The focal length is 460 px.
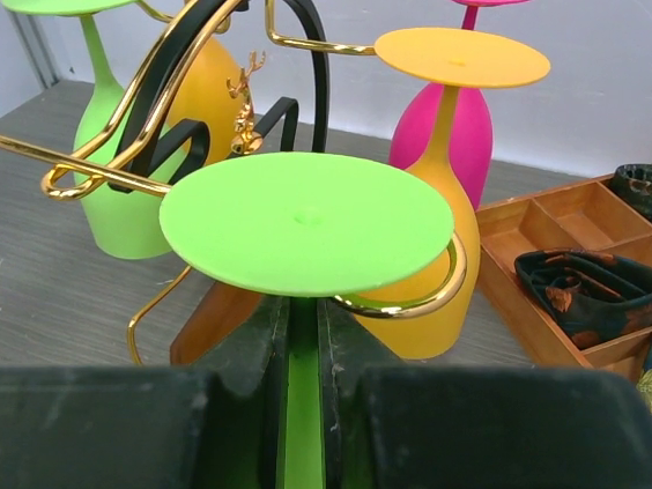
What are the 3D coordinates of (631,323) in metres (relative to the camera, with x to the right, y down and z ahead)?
(0.234, 0.060, 0.353)

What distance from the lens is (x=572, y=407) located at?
33mm

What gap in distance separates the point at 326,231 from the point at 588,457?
8.9cm

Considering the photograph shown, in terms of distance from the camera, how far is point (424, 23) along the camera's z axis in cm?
54.8

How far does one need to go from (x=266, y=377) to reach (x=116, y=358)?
1.204 feet

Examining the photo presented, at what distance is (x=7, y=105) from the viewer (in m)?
0.736

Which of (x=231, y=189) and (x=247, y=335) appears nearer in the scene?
(x=247, y=335)

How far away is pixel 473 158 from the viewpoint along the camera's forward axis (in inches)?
12.53

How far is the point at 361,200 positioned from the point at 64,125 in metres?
0.683

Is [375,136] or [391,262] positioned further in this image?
[375,136]

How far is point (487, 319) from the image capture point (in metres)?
0.427

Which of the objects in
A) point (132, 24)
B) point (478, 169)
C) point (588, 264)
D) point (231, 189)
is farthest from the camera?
point (132, 24)

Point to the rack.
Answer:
[202,43]

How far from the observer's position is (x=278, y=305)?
11.7 centimetres

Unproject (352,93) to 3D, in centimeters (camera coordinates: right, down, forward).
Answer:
(3.6, -21.4, 64.0)

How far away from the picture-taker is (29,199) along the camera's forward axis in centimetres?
53.6

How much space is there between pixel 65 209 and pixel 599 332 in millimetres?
557

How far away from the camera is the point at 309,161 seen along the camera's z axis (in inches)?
5.71
